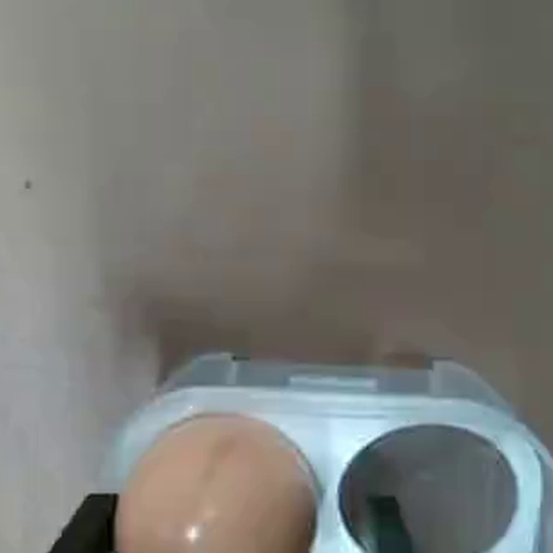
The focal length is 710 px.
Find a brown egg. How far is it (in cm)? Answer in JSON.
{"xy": [216, 503], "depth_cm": 13.1}
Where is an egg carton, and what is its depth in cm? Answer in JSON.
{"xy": [334, 408], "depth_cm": 15.0}
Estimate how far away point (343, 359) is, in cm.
18.6
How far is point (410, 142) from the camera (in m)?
0.172
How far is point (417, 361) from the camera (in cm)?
18.5
